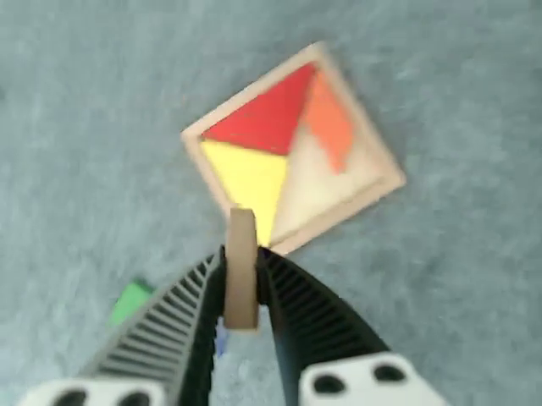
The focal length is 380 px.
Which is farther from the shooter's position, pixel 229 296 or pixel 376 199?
pixel 376 199

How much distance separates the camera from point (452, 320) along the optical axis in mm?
266

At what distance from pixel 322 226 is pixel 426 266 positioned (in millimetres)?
78

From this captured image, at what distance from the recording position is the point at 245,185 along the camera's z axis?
287mm

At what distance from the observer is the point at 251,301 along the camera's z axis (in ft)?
0.394

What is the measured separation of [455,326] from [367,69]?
19.2cm

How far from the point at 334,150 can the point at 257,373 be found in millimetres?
175

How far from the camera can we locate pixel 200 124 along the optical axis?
29.3cm

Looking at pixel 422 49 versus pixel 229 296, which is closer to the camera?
pixel 229 296

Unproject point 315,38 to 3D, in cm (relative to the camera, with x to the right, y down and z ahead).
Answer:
(3.3, -12.4, 28.8)

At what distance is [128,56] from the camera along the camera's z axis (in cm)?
31.3

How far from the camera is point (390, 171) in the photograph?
27.0 cm

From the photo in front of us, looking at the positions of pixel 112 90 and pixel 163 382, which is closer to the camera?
pixel 163 382

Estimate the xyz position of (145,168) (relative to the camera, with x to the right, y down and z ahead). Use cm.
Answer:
(-10.1, -2.9, 30.7)

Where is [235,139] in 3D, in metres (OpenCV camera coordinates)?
(-0.026, -0.048, 0.287)

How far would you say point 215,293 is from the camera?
0.111 metres

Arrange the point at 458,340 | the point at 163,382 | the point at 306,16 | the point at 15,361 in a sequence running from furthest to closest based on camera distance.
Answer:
the point at 15,361 → the point at 306,16 → the point at 458,340 → the point at 163,382

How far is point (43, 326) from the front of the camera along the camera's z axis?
1.033 ft

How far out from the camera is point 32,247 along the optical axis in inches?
12.58

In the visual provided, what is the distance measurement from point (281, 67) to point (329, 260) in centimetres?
14.7

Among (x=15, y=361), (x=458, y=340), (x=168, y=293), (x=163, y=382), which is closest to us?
(x=163, y=382)

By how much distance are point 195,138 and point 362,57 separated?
13.8cm

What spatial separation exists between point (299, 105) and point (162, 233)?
5.71 inches
